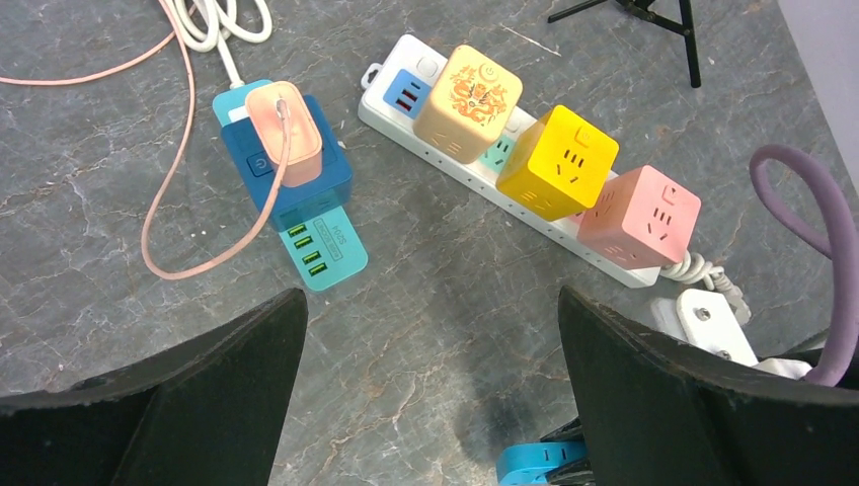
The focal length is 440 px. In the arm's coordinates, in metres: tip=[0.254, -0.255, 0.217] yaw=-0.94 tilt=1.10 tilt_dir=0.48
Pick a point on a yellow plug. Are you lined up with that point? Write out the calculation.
Yellow plug: at (553, 176)
Where the gripper would land if lowered straight down: (360, 319)
Offset right in the picture ~ 0.122 m
Offset up in the picture ~ 0.096 m
Picture right, in the arm's axes = (cos(yaw), sin(yaw)) = (cos(-0.94), sin(-0.94)) = (0.590, -0.808)
Picture up, in the arm's axes = (-sin(yaw), cos(yaw)) = (0.808, 0.590)
Move = offset right * picture right + offset up * picture up = 0.122 * (0.590, -0.808) + 0.096 * (0.808, 0.590) = (0.150, -0.042) m
New position = tip + move = (0.254, -0.255) + (0.150, -0.042) = (0.404, -0.297) m
Length of the move = sqrt(0.150**2 + (-0.042)**2) = 0.156 m
Lined up (within 0.02 m)? 0.156 >= 0.02, so no
